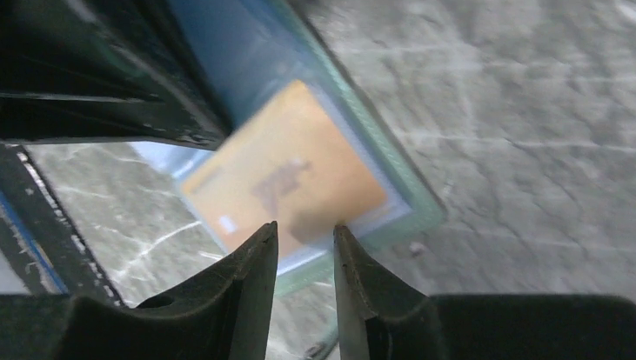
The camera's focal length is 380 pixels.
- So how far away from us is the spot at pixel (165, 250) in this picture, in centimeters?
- 22.2 centimeters
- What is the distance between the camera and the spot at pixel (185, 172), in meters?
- 0.180 meters
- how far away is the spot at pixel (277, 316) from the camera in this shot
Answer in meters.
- 0.203 meters
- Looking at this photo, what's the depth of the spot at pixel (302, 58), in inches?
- 5.4 inches
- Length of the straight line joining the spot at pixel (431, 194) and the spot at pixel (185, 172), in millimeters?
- 113 millimeters
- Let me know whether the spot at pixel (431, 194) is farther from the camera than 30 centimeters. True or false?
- false
